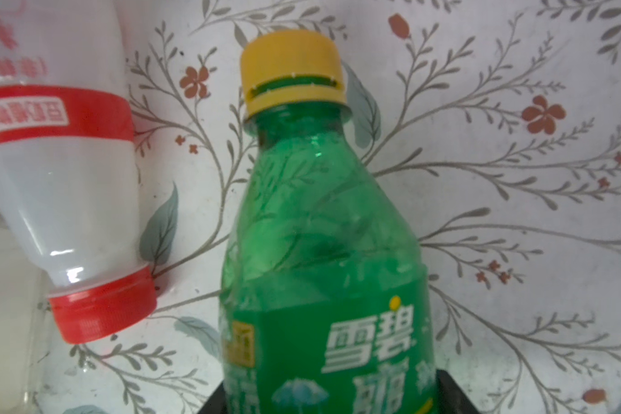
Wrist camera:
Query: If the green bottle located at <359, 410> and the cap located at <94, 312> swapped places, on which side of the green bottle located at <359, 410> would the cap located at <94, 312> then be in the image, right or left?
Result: right
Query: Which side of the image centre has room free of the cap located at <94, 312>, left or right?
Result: right
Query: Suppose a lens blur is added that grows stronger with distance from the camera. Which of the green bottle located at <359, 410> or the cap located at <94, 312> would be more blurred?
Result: the cap
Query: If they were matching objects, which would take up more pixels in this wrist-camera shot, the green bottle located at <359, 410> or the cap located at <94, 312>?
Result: the green bottle
